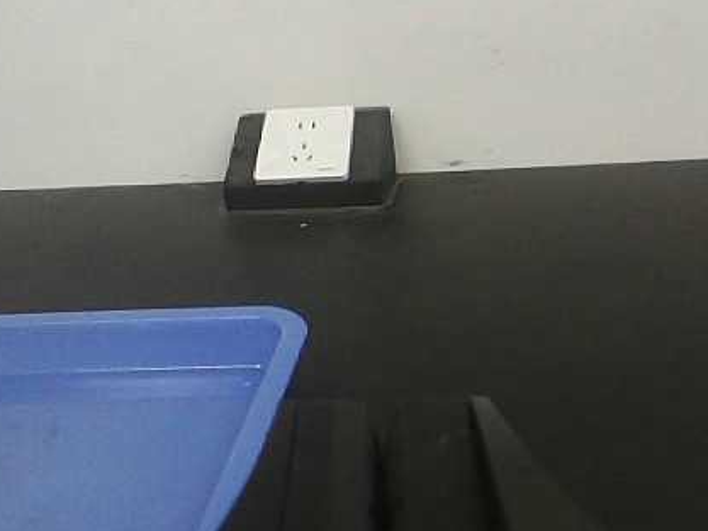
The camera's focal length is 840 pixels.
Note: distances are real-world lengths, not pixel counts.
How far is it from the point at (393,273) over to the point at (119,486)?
25.5 centimetres.

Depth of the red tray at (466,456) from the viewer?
I can't spot any red tray.

